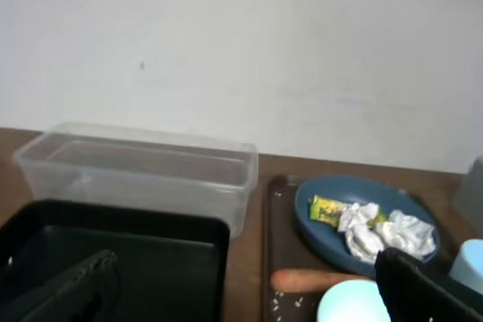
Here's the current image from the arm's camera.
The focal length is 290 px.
(1) The distance from the gripper fingertips to the yellow snack wrapper at (326, 208) is what (millimeters)? No need to be exact.
Solution: approx. 406 mm
(2) Tell me the sideways distance I'd have to cover to line up with the dark blue bowl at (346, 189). (Unit: millimeters) No need to be exact.
Solution: right: 175 mm
(3) What is the projected distance from the fingertips to the dark blue bowl along the approach direction (millimeters)? No need to be exact.
Solution: approx. 365 mm
